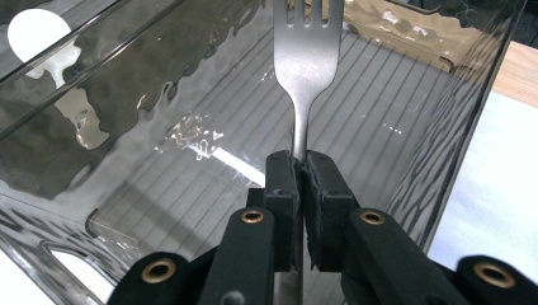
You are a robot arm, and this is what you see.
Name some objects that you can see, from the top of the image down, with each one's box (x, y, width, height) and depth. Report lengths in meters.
- clear plastic bin: [0, 0, 524, 304], 0.169 m
- white plastic spoon: [8, 9, 101, 141], 0.214 m

